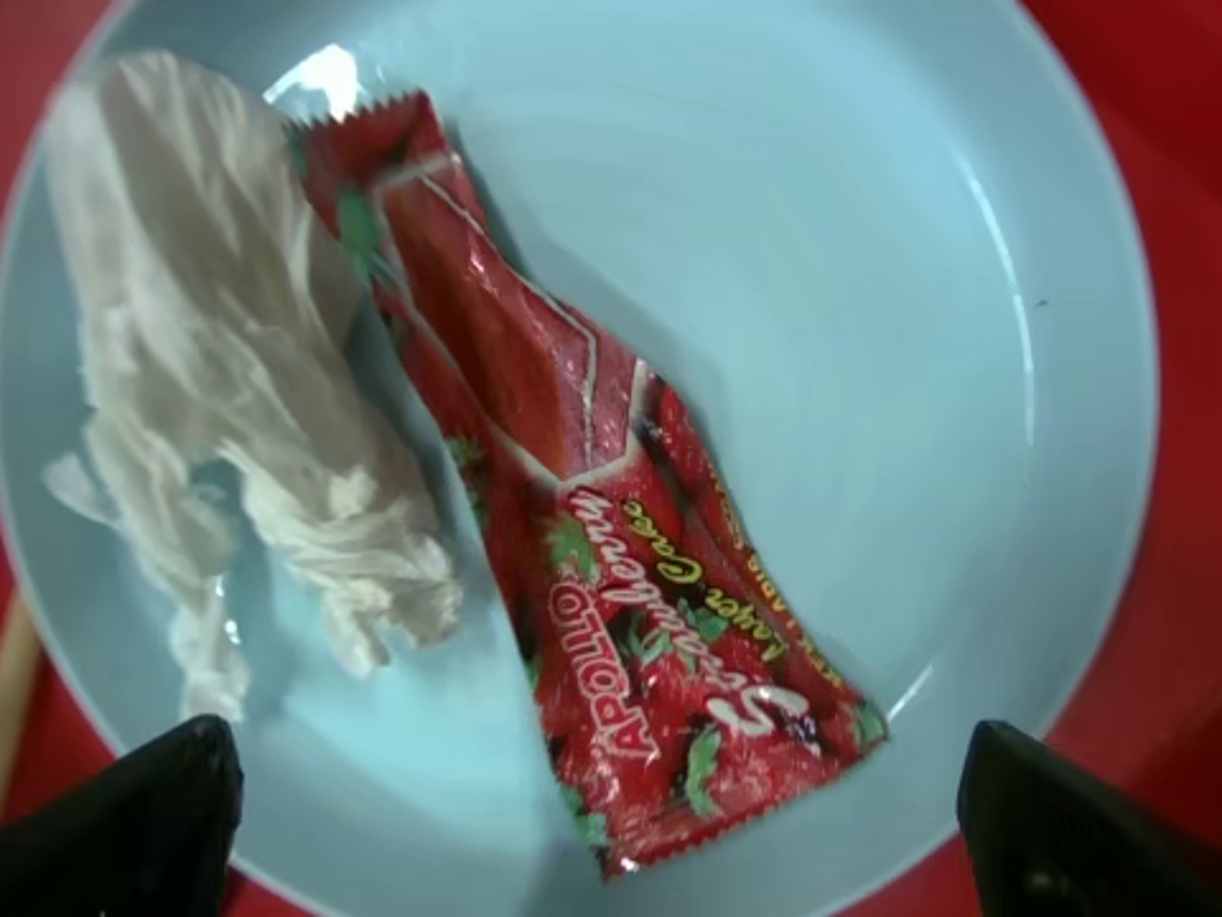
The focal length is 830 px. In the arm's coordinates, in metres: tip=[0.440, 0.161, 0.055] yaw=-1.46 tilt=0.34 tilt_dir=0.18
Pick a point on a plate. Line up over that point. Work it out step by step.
Plate: pixel (800, 182)
Spot straight below the gripper: (605, 634)
Error right in the image ≈ 0.031 m
Error up in the image ≈ 0.077 m
Image right, in the arm's axes = (cos(yaw), sin(yaw)) = (cos(-1.46), sin(-1.46)) = (0.111, -0.994)
Image up, in the arm's axes = (-sin(yaw), cos(yaw)) = (0.994, 0.111)
Move = error right × image right + error up × image up = 0.031 × (0.111, -0.994) + 0.077 × (0.994, 0.111) = (0.080, -0.022) m
New position = tip + move = (0.440, 0.161) + (0.080, -0.022) = (0.520, 0.139) m
Distance to move = √(0.080² + (-0.022)²) = 0.083 m
Already lined up (within 0.02 m)? 0.083 ≥ 0.02, so no
